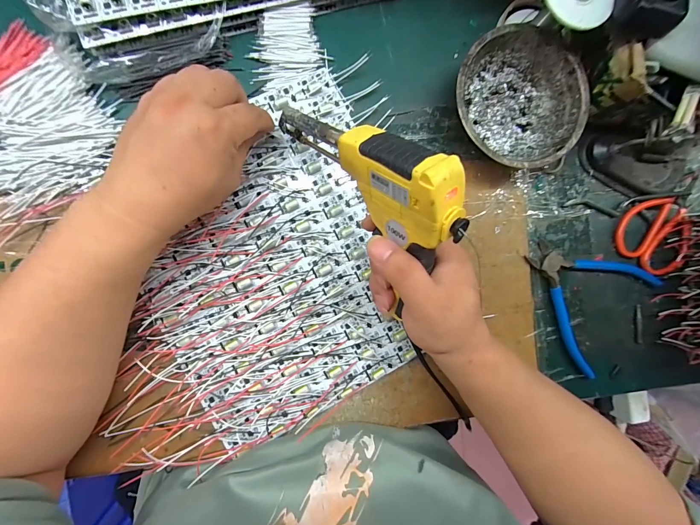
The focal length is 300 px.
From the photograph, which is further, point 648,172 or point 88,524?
point 88,524

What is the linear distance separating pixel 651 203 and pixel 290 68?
15.70 inches

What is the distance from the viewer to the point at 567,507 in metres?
0.226

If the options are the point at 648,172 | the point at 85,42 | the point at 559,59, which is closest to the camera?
the point at 85,42

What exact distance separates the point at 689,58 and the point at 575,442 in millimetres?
335

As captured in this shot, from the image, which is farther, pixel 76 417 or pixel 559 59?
pixel 559 59

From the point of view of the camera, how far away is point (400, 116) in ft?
1.007

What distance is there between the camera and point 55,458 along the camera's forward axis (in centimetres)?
22.2

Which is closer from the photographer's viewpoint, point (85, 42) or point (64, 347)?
point (64, 347)

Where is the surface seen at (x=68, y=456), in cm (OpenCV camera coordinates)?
(-21.6, 14.9, 23.4)

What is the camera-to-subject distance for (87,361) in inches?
8.69

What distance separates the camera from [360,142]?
0.618 feet

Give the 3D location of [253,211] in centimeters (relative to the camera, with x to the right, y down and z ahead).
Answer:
(-9.0, -4.7, 28.4)

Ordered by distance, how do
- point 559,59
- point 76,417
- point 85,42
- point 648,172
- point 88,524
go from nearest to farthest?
point 76,417
point 85,42
point 559,59
point 648,172
point 88,524

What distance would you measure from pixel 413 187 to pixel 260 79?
21.6 centimetres

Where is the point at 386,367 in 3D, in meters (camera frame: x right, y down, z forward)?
(0.036, 0.103, 0.298)

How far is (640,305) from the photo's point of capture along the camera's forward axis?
0.331 meters

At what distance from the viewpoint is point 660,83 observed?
0.922ft

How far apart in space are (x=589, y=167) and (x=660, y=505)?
0.299m

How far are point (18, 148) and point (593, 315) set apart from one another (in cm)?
56.6

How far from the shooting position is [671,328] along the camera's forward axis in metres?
0.322

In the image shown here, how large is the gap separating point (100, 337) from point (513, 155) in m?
0.398

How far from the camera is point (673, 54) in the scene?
0.862 feet
